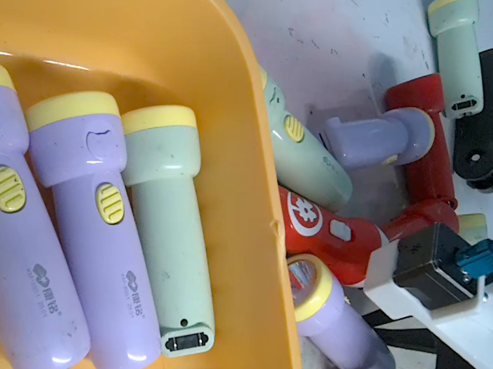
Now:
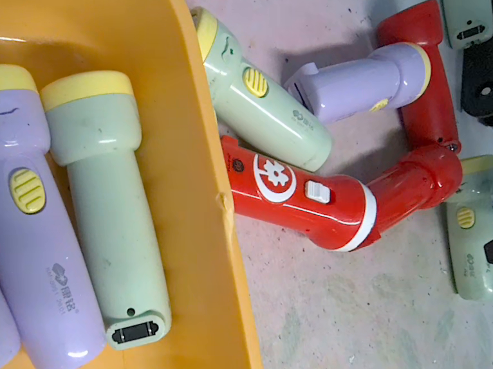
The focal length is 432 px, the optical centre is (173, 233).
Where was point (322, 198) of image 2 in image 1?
[344, 236]
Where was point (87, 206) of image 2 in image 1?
[152, 222]
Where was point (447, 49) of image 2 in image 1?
[444, 117]
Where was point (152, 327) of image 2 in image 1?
[203, 338]
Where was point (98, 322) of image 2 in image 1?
[155, 329]
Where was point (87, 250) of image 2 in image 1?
[150, 262]
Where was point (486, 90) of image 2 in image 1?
[476, 156]
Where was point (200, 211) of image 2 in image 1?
[252, 236]
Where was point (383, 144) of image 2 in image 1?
[388, 196]
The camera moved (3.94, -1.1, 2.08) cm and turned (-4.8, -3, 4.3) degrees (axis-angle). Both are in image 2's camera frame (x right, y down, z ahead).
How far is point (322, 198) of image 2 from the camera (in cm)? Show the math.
Same point in image 1: (344, 236)
Lens distortion: small
Corrected for the turn = (344, 236) rotated by (4.8, 3, -4.3) degrees = (370, 185)
Disparity in x = 370 − 322 = 48 px
Pixels from centre = 370 − 173 = 197 px
Depth = (focal length × move right − pixels from centre × move ahead) ÷ disparity = (432 × 3.94 − 197 × 2.08) ÷ 48 = (1702.08 − 409.76) ÷ 48 = 1292.32 ÷ 48 = 26.9 cm
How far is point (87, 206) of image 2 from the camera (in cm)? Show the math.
Same point in image 1: (152, 222)
Lens distortion: small
Corrected for the turn = (152, 222) rotated by (4.8, 3, -4.3) degrees = (172, 186)
Disparity in x = 172 − 87 = 85 px
Pixels from centre = 172 − 173 = -1 px
Depth = (focal length × move right − pixels from centre × move ahead) ÷ disparity = (432 × 3.94 − (-1) × 2.08) ÷ 85 = (1702.08 − (-2.08)) ÷ 85 = 1704.16 ÷ 85 = 20.0 cm
